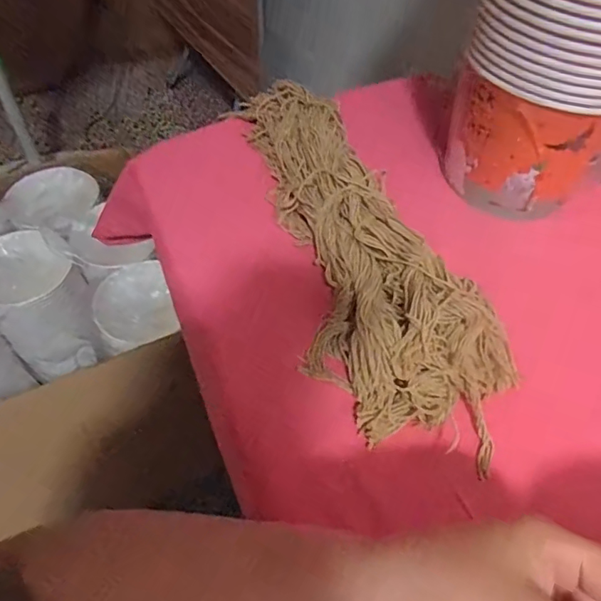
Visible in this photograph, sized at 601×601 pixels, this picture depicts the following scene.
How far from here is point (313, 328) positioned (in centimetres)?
42.6

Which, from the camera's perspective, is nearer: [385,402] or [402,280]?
[385,402]

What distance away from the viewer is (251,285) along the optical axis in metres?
0.458

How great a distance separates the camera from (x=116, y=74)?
74.81 inches

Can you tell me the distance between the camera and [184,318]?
45.8 centimetres

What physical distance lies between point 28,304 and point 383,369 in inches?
27.20

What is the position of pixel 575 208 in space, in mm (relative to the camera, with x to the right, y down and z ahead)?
(287, -95, 524)

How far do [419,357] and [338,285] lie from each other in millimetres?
99

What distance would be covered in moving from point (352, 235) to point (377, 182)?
0.101 metres

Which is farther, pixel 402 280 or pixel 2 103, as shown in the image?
pixel 2 103

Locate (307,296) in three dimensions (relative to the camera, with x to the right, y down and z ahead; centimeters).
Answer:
(0.6, -0.4, 45.0)

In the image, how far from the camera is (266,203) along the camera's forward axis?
518 mm

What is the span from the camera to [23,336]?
88.2 centimetres

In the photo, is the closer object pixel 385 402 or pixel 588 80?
pixel 385 402

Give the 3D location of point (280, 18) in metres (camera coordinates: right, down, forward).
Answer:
(-0.049, -0.705, 1.256)

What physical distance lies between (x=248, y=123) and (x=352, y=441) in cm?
37.5

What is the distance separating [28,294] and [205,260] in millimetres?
494

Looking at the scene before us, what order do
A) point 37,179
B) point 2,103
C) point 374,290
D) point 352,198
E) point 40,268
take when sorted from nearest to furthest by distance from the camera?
point 374,290, point 352,198, point 40,268, point 37,179, point 2,103

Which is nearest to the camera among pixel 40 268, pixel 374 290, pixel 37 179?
pixel 374 290

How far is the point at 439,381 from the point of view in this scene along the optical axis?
1.137 ft

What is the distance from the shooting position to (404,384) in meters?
0.348

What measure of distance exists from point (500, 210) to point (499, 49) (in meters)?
0.165

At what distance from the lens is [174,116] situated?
77.82 inches
